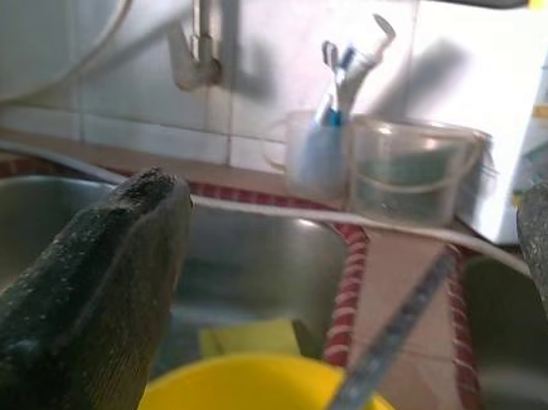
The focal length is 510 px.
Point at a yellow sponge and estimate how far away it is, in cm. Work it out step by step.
Position in the image: (281, 336)
Opposite edges: (199, 339), (309, 336)
Apparent size = sqrt((309 - 199)^2 + (339 - 336)^2) = 110 px
Real size ≈ 10.7 cm
Distance from the camera = focal length * real size / apparent size = 510 * 10.7 / 110 = 49.6 cm
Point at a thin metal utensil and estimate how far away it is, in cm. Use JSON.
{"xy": [363, 380], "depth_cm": 19.2}
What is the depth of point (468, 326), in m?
0.353
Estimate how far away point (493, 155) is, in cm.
45.4
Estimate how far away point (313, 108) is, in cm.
55.8
